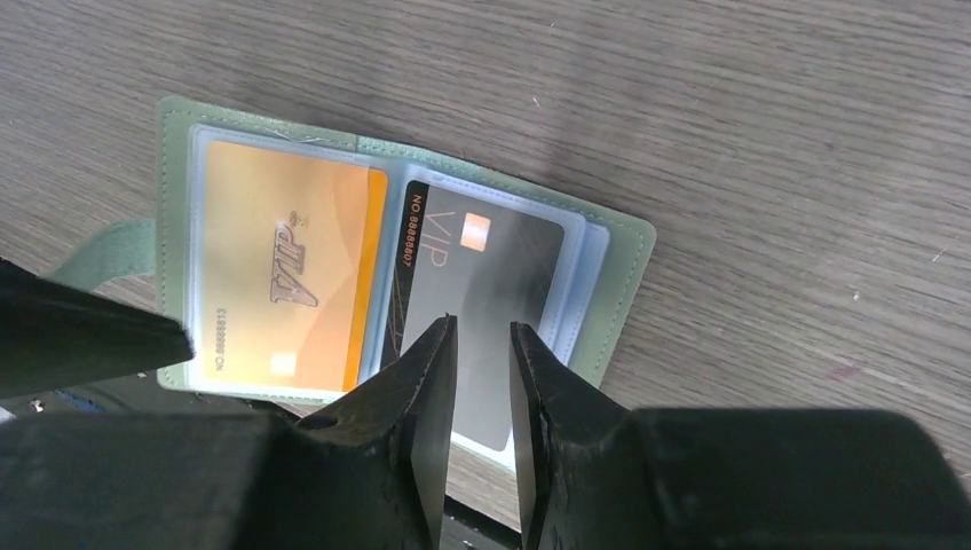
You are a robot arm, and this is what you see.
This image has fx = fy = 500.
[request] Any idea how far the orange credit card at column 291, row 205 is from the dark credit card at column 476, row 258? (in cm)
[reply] 6.1 cm
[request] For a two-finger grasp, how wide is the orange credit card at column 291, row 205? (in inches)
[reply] 2.1 in
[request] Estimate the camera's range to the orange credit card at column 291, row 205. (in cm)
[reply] 15.7 cm
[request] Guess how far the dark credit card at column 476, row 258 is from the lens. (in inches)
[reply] 6.3 in
